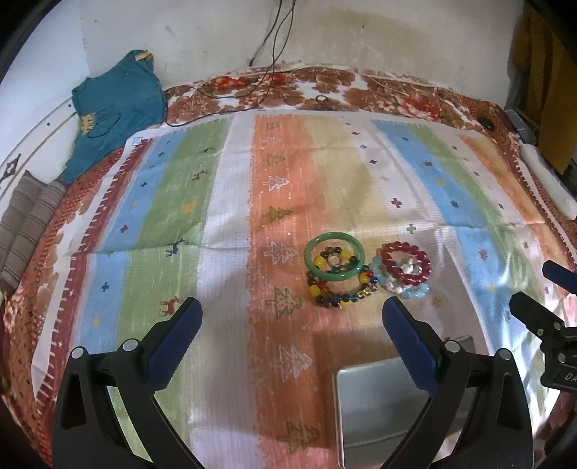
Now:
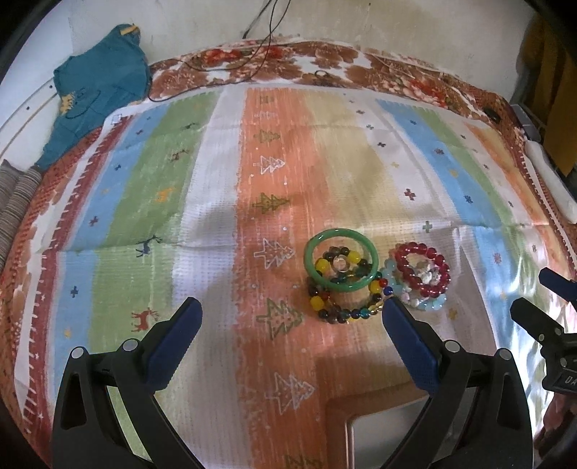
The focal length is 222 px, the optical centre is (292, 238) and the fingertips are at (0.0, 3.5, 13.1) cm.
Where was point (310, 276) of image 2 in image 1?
[309, 270]
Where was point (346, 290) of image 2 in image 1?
[338, 279]
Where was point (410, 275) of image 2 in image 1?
[392, 266]
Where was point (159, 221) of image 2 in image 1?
[185, 228]
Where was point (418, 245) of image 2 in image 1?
[402, 243]
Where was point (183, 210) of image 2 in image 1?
[205, 220]
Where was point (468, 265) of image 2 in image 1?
[451, 260]
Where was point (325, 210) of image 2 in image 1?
[322, 218]
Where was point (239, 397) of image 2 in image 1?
[249, 365]
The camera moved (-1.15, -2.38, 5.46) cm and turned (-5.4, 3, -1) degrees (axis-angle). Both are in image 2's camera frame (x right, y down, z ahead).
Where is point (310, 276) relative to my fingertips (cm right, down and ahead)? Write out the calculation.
Match in image 1: (309, 270)
Lens distortion: small
With the camera's turn undone = (309, 270) rotated by (5.4, -3, 1) degrees = (297, 249)
Parallax in y = 249 - 276 = -27 px
Pixels from centre = 249 - 238 = 11 px
Depth = (focal length × move down - pixels from centre × move ahead) / parallax = (222 × (-2.38) - 11 × 5.46) / (-27) = (-528.36 - 60.06) / (-27) = -588.42 / (-27) = 21.8 cm
Right of the camera ≈ 1.7 cm
Down from the camera ≈ 3.9 cm
Offset = (right, down, depth) - fingertips = (1.7, 3.9, 21.8) - (0.0, 3.5, 13.1) = (1.7, 0.4, 8.7) cm
Would the fingertips close on that exact spot? no
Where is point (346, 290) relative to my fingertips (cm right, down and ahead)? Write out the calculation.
Match in image 1: (338, 279)
Lens distortion: small
With the camera's turn undone = (338, 279) rotated by (5.4, -3, 1) degrees = (325, 258)
Parallax in y = 258 - 290 = -32 px
Pixels from centre = 258 - 238 = 20 px
Depth = (focal length × move down - pixels from centre × move ahead) / parallax = (222 × (-2.38) - 20 × 5.46) / (-32) = (-528.36 - 109.2) / (-32) = -637.56 / (-32) = 19.9 cm
Right of the camera ≈ 5.0 cm
Down from the camera ≈ 4.9 cm
Offset = (right, down, depth) - fingertips = (5.0, 4.9, 19.9) - (0.0, 3.5, 13.1) = (5.0, 1.4, 6.8) cm
Would the fingertips close on that exact spot? no
